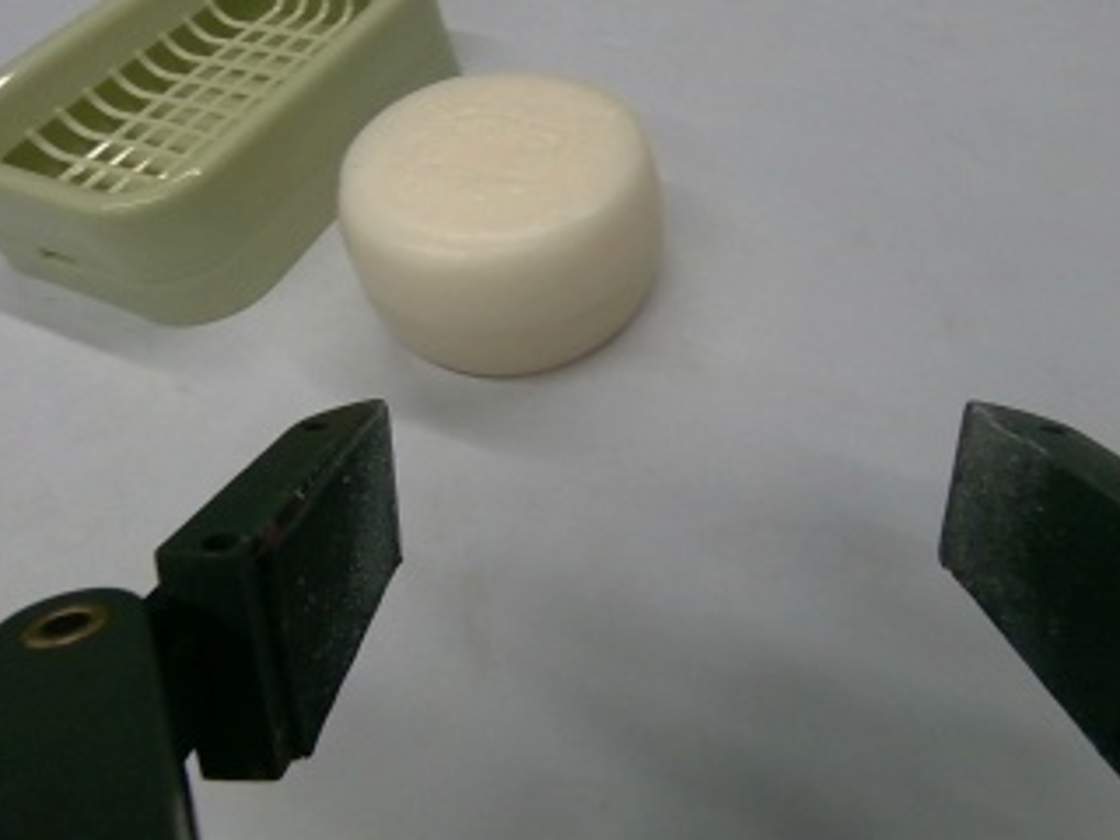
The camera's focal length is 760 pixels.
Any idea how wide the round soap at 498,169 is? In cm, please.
Probably around 6.2 centimeters.
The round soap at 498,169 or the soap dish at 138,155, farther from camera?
Farther: the soap dish
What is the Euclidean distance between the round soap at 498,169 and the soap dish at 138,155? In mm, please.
Roughly 115 millimeters.
